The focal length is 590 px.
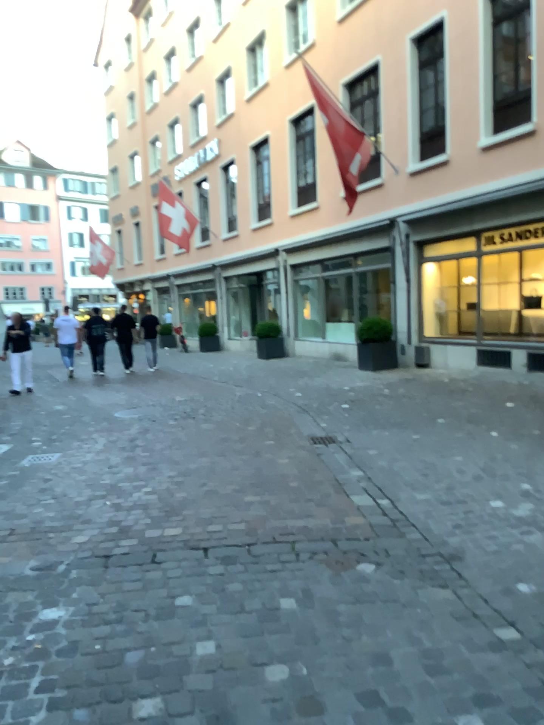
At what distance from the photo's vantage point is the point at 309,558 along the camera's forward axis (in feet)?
10.4

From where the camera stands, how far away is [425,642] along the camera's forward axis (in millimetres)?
2348

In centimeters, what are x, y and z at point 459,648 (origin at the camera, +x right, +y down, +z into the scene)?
(73, 114, 231)

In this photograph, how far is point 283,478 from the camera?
4.63m

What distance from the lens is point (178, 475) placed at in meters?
4.82

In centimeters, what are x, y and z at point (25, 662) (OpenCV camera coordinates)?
(-94, 118, 227)

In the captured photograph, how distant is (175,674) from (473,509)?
7.66 ft

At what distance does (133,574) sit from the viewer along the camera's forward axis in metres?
3.01

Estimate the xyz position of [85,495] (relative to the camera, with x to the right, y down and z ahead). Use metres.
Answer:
(-1.39, 1.06, 4.45)

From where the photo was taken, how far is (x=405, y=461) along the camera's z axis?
4.87 metres

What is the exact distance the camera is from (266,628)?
8.03 ft

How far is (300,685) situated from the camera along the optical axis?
2.09 m

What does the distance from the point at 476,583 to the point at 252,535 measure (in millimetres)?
1281

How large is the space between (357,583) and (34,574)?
1.68 metres

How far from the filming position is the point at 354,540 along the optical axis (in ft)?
11.2
